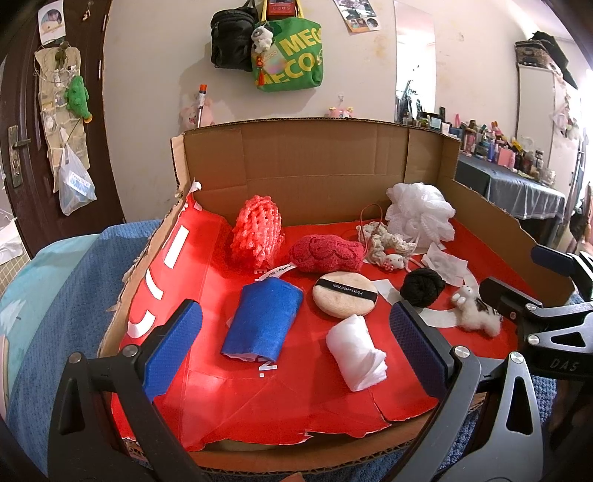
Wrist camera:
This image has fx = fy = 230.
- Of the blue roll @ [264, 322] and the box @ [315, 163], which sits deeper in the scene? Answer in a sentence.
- Measured from the camera, the farther of the blue roll @ [264, 322] and the box @ [315, 163] is the box.
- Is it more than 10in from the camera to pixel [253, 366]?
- Nope
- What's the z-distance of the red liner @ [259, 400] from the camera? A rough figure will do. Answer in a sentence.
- Looking through the camera, the red liner @ [259, 400] is about 5in away.
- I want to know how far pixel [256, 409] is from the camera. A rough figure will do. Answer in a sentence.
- Seen from the camera, pixel [256, 409] lies at a depth of 4in.
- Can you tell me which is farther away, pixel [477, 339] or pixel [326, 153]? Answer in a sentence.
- Between pixel [477, 339] and pixel [326, 153], the more distant from the lens is pixel [326, 153].
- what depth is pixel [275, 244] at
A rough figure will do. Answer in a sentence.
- The picture puts pixel [275, 244] at a depth of 9in.
